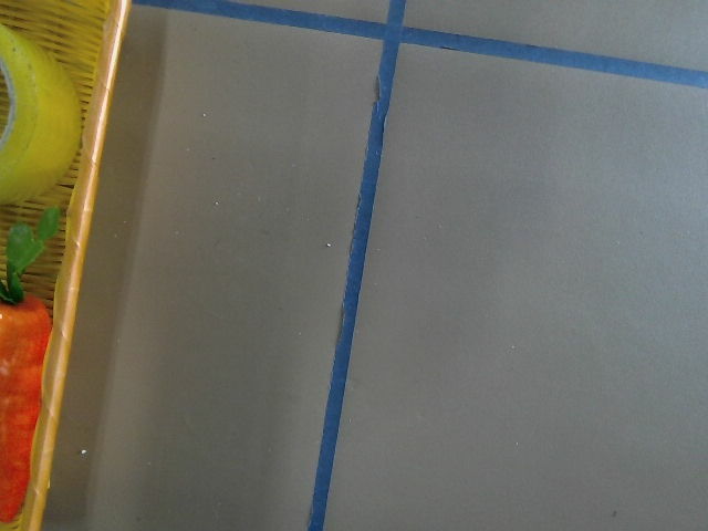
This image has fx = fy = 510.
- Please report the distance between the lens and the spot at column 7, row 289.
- Maybe 11.8 inches.
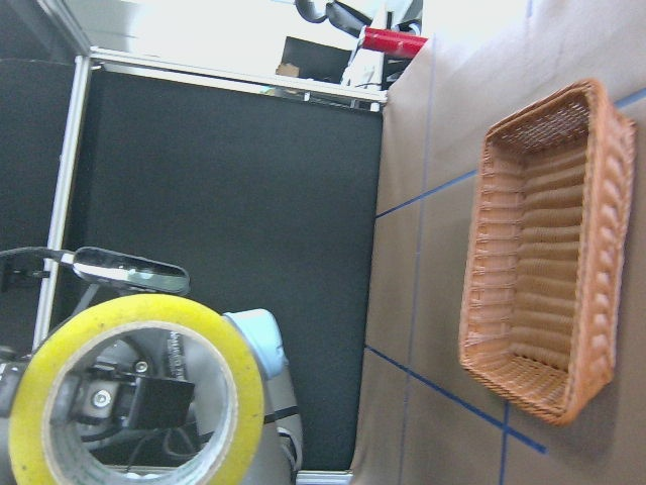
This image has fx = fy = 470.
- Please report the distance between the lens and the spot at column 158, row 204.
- Maybe 55.9 inches.
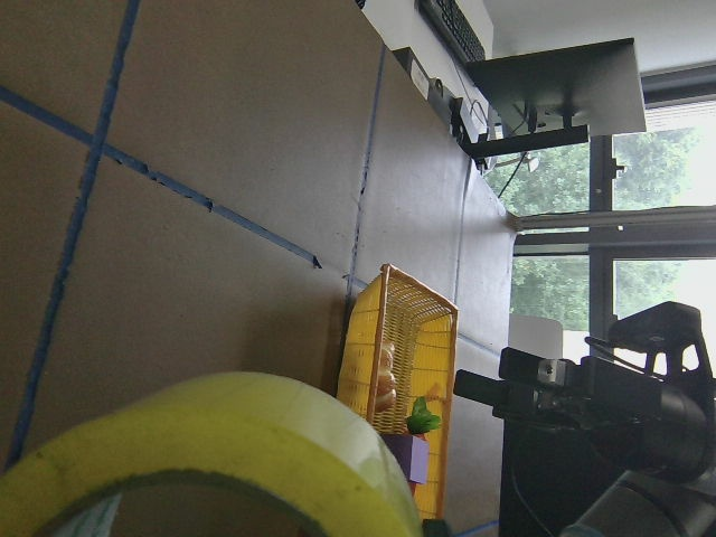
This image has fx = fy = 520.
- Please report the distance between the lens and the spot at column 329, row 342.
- Maybe 24.1 inches.
